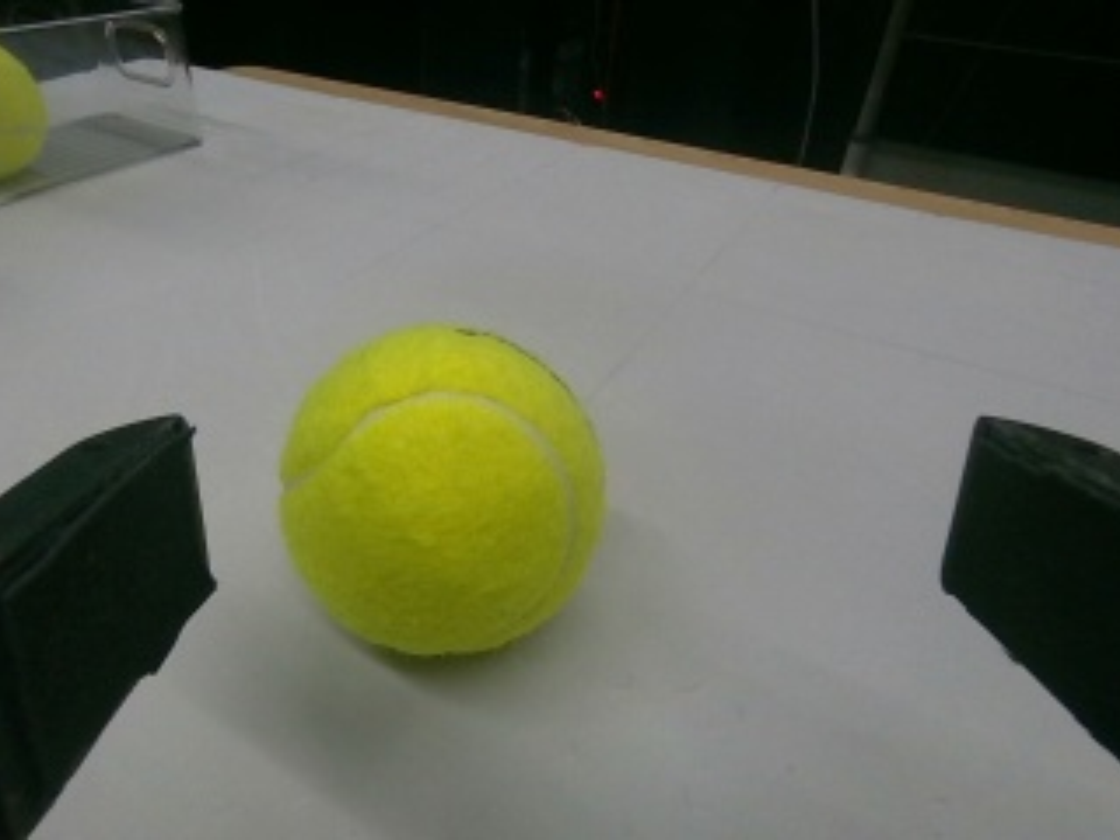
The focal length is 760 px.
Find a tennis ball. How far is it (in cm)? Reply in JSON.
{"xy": [442, 463], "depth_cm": 12.6}
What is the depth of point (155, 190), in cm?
37.6
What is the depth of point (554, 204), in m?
0.37
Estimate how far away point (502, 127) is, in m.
0.48
